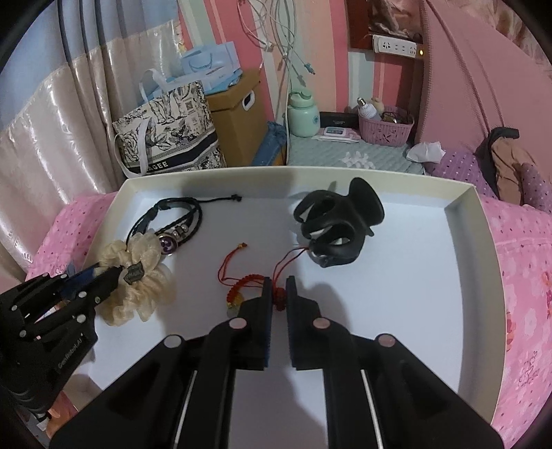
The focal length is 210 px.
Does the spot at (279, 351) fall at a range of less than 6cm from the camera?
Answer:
no
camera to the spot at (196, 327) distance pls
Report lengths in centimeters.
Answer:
12.8cm, roughly.
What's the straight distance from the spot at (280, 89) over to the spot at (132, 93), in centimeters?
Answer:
I get 50.2cm.
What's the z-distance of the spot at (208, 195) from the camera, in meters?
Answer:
Estimated at 0.182m.
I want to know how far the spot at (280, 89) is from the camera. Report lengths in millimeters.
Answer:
About 655mm from the camera.
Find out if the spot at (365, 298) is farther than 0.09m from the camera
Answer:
yes
